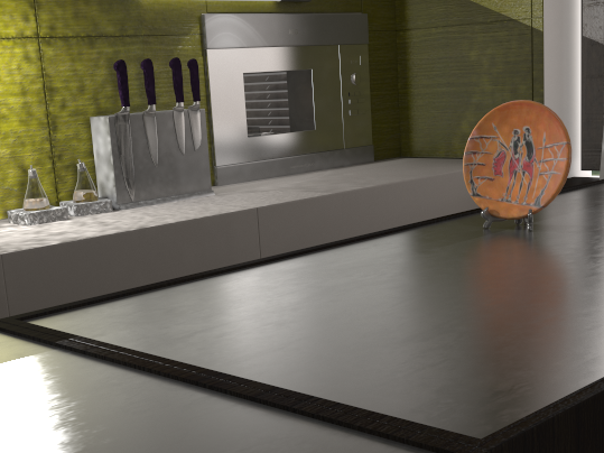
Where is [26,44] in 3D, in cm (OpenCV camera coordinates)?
(-65, -43, 239)

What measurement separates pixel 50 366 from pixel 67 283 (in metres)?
1.07

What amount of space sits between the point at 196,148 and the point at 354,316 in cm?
160

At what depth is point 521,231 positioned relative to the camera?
1500 millimetres

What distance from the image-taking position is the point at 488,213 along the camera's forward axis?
154 centimetres

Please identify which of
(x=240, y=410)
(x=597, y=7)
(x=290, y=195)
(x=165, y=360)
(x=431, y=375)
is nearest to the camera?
(x=240, y=410)

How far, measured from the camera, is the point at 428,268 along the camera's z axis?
1267 millimetres

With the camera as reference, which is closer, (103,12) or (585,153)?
(103,12)

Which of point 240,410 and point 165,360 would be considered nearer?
point 240,410

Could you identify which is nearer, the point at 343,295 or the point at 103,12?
the point at 343,295

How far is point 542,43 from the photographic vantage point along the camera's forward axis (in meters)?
2.93

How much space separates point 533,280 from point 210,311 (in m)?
0.38

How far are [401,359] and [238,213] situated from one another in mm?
1426

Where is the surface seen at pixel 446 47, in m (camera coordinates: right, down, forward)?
(0.46, -0.56, 3.18)

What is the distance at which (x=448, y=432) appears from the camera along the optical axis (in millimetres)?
680

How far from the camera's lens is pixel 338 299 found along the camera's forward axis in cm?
112

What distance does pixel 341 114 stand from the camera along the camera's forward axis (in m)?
3.14

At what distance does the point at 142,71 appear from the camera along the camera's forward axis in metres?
2.63

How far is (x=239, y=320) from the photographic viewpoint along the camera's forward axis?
1057 millimetres

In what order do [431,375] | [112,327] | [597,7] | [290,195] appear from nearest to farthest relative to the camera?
[431,375] < [112,327] < [290,195] < [597,7]

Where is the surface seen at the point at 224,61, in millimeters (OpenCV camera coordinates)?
(-213, -456, 2801)

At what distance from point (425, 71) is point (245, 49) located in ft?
2.25

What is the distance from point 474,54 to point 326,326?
2.25m
